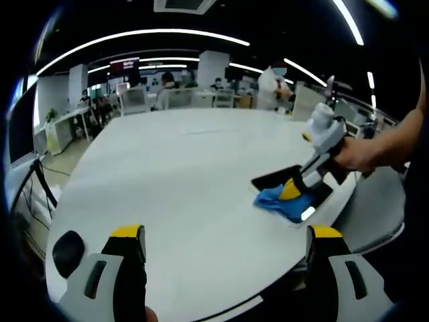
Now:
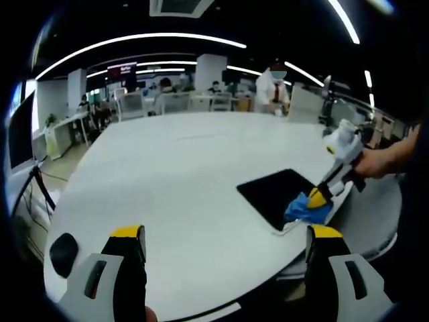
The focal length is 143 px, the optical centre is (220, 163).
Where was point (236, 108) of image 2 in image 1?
[238, 105]
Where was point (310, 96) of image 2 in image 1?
[311, 94]
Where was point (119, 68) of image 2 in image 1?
[122, 63]
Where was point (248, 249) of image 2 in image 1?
[258, 246]
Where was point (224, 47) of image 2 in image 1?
[227, 44]
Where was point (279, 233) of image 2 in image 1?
[291, 230]
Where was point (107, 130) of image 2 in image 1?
[109, 125]
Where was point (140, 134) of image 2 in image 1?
[143, 129]
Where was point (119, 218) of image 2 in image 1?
[123, 215]
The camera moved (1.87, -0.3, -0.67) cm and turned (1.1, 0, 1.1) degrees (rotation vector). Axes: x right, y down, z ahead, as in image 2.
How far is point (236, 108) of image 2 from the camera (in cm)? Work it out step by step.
In image 1: (238, 105)
Lens distortion: small
Corrected for the turn = (238, 105) rotated by (-1.1, 0, -1.1) degrees = (237, 108)
Disparity in x = 237 - 236 = 1 px, too small to triangulate
Depth by eye ≈ 375.4 cm
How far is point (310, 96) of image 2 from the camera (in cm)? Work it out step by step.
In image 1: (311, 94)
Lens distortion: too large to triangulate
Depth by eye ≈ 119.2 cm
